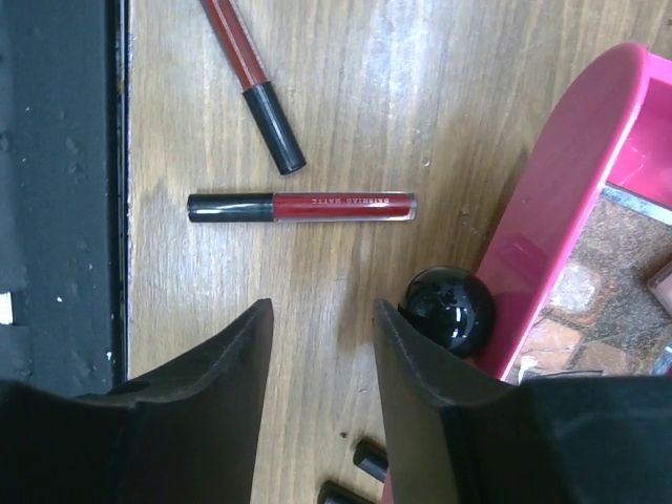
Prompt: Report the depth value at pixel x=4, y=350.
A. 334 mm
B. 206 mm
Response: B. 206 mm

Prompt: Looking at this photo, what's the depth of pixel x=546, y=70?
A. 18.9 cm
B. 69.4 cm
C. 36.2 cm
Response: A. 18.9 cm

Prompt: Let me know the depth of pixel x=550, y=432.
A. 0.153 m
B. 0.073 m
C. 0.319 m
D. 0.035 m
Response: D. 0.035 m

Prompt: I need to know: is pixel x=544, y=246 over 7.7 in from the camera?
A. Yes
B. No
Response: B. No

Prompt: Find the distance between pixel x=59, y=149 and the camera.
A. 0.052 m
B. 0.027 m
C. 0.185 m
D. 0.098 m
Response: C. 0.185 m

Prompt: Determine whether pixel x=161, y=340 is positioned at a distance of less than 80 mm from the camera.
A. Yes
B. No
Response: B. No

